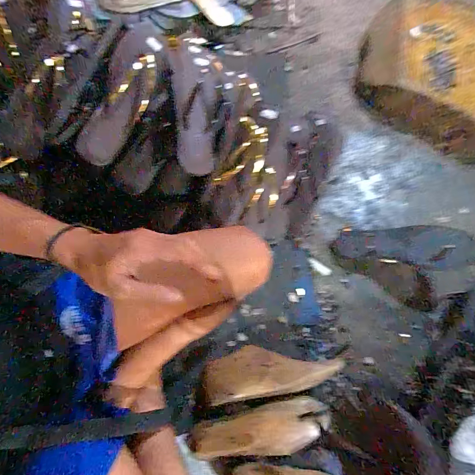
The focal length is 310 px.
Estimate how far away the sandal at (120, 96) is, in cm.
55.1
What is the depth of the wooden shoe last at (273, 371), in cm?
55.6
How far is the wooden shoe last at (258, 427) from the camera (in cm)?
51.3
